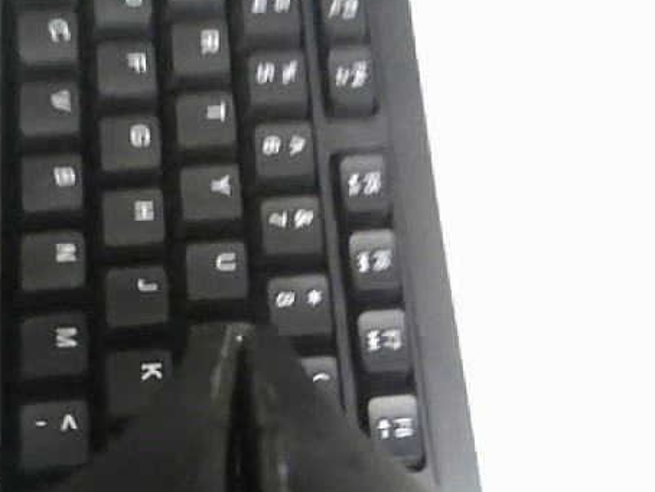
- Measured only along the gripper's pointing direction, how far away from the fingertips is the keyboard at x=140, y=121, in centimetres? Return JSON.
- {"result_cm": 7.3}
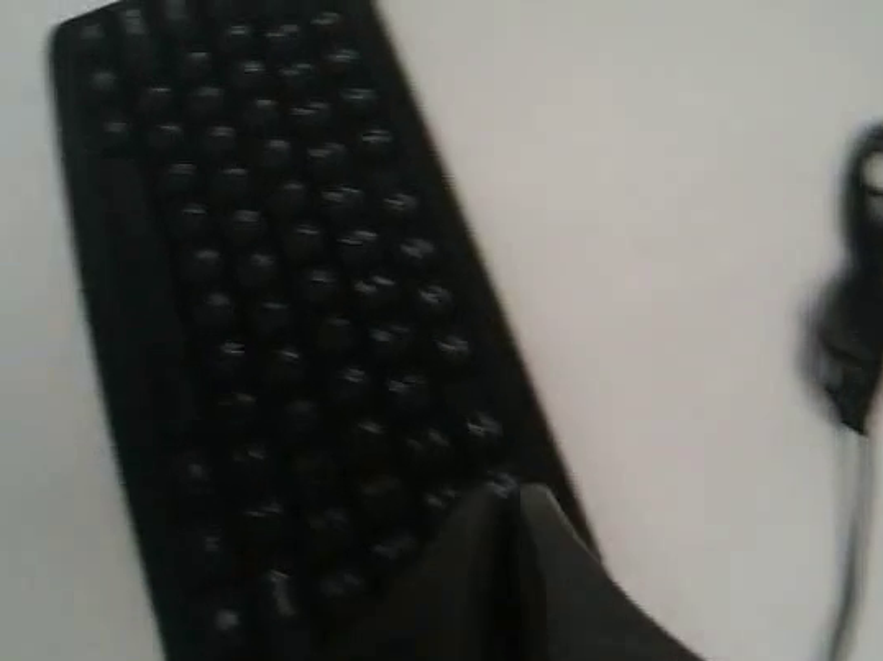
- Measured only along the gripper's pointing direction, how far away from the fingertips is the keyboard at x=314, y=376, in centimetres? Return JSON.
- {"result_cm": 15.2}
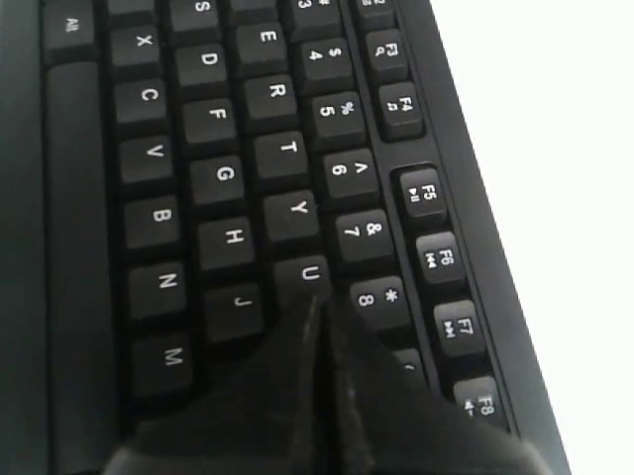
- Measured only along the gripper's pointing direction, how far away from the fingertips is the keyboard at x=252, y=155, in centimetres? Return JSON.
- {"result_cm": 3.9}
